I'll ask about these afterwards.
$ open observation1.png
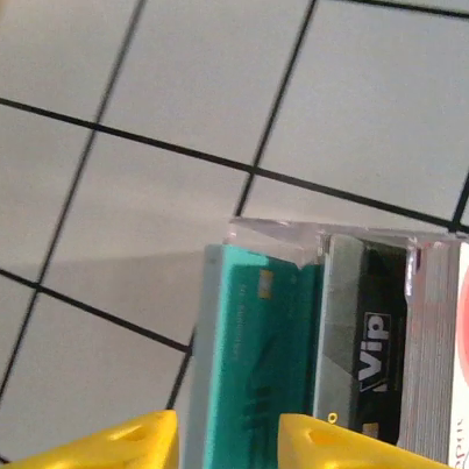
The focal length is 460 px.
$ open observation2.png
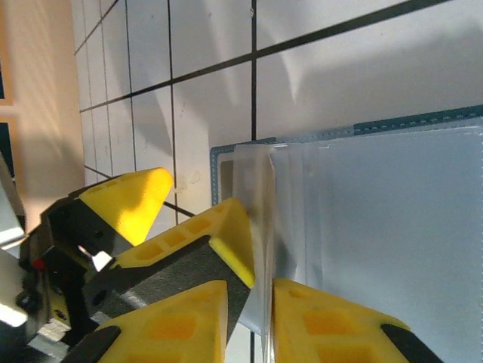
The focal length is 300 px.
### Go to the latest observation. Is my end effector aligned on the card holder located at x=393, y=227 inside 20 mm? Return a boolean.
false

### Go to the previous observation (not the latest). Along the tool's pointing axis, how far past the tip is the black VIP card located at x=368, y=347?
Approximately 71 mm.

